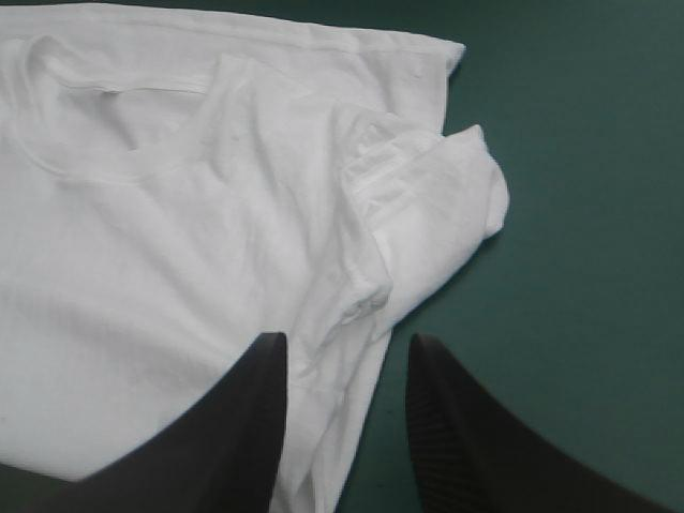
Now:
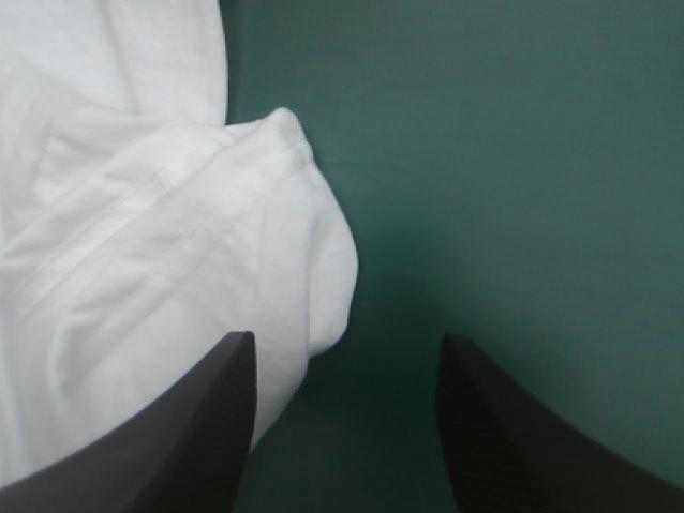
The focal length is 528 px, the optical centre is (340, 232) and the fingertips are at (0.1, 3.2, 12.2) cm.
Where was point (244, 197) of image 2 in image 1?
[461, 155]
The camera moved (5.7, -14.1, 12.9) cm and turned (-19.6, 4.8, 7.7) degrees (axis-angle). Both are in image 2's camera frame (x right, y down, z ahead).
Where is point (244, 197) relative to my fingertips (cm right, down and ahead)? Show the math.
In image 1: (461, 155)
Lens distortion: small
With the camera's turn undone = (461, 155) rotated by (19.6, -4.8, -7.7) degrees = (401, -59)
Shift in y = -59 - 197 = -256 px
Pixels from centre = -59 - 232 = -291 px
Depth = (focal length * move down - pixels from centre * move ahead) / shift = (528 * (-14.1) - (-291) * 12.9) / (-256) = (-7444.8 - (-3753.9)) / (-256) = -3690.9 / (-256) = 14.4 cm
Right of the camera = (x - centre x) * depth / focal length = (244 - 340) * 14.4 / 528 = -2.6 cm
Down from the camera = (y - centre y) * depth / focal length = (197 - 232) * 14.4 / 528 = -1.0 cm
From the fingertips = (right, down, depth) - fingertips = (-2.6, -1.0, 14.4) - (0.1, 3.2, 12.2) = (-2.7, -4.2, 2.2) cm
Between the fingers? no
